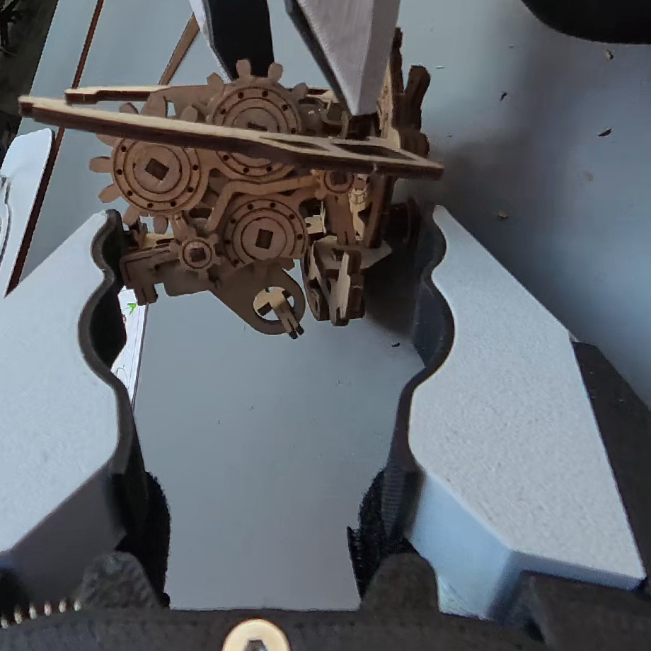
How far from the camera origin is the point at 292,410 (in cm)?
18.0

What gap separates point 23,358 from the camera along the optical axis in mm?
85

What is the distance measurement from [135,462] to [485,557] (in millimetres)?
44

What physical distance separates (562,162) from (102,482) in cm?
11.6

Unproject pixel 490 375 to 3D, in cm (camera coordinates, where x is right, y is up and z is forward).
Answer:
(2.4, -0.7, 8.8)

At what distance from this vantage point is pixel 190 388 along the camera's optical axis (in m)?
0.223

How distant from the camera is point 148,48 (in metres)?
0.331

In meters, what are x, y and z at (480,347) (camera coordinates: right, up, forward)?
(0.024, -0.003, 0.092)

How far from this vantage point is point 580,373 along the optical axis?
3.50 inches

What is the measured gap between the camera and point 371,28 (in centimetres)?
9.3

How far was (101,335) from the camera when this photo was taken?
0.321 ft

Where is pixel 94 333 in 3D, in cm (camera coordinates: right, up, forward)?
(-3.9, -0.1, 9.4)

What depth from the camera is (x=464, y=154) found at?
0.493ft

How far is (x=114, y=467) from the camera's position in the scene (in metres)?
0.072
